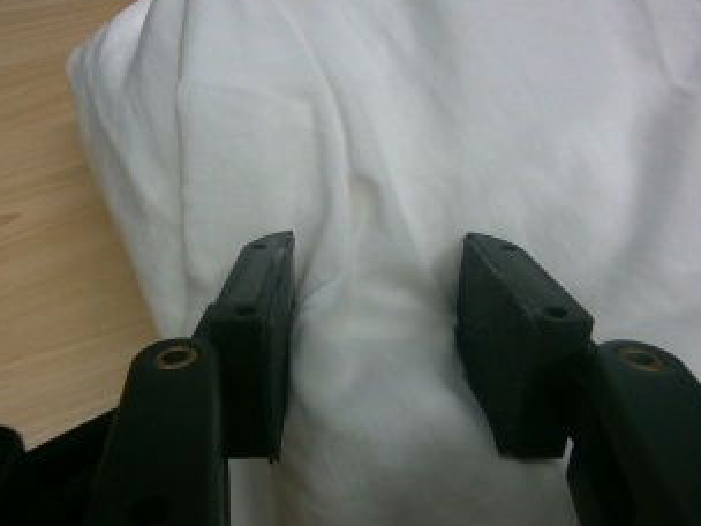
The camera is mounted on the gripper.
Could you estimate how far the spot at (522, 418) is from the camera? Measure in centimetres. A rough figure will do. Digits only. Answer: 8
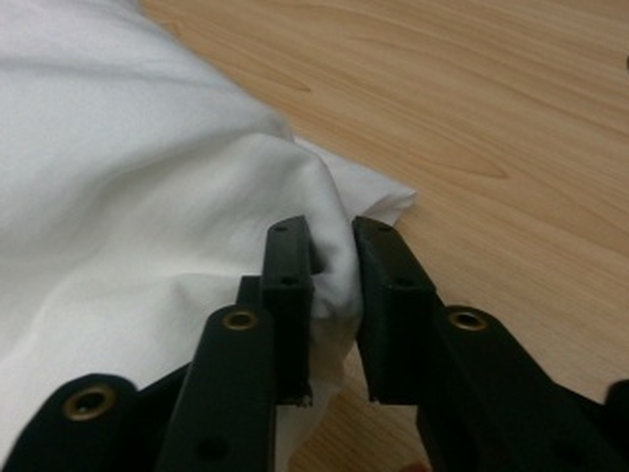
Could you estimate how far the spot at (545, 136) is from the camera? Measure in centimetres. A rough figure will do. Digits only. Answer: 19
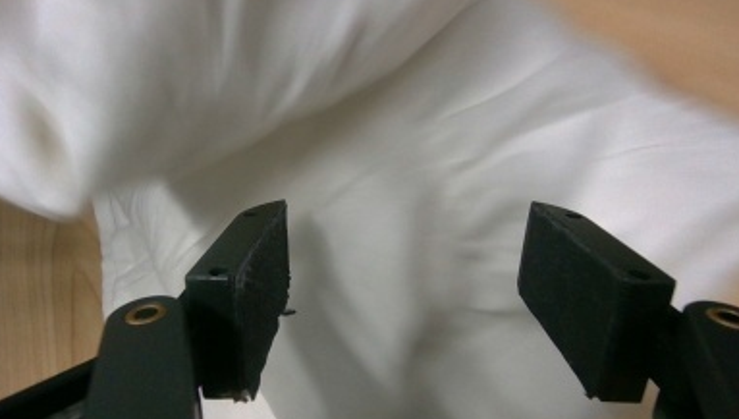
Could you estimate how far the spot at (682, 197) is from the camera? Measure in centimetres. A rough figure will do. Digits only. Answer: 16
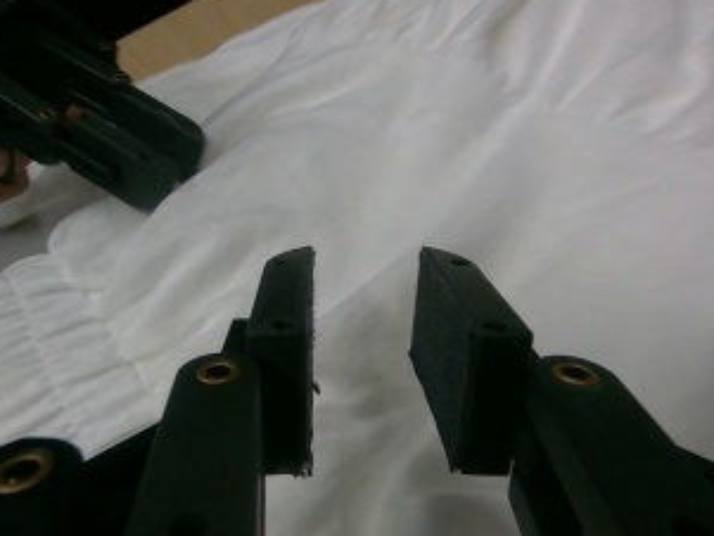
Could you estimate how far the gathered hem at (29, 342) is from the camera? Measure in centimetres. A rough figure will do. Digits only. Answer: 23
